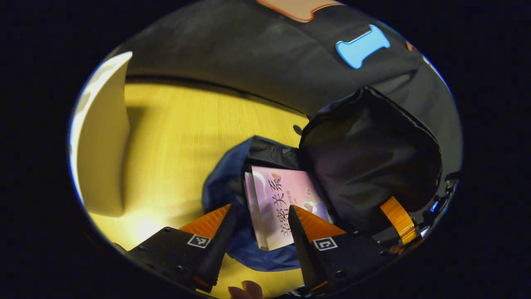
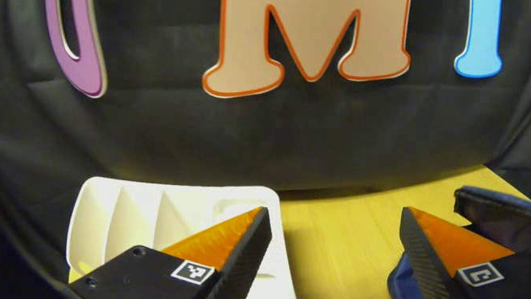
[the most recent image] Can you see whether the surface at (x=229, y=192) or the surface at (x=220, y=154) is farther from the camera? the surface at (x=220, y=154)
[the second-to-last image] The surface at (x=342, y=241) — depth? roughly 5.3 cm
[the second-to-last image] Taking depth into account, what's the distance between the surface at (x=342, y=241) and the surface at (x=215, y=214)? roughly 10.6 cm
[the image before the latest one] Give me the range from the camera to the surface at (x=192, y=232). roughly 6.6 cm
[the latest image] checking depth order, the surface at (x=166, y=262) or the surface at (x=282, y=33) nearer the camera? the surface at (x=166, y=262)
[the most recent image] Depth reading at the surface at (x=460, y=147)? roughly 53.2 cm
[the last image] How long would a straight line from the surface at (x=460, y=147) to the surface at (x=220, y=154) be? roughly 60.3 cm
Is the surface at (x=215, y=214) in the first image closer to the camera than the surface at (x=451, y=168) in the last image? yes
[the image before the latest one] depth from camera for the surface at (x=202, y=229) roughly 7.4 cm
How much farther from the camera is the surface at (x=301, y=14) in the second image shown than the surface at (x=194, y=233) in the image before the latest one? 25.9 cm
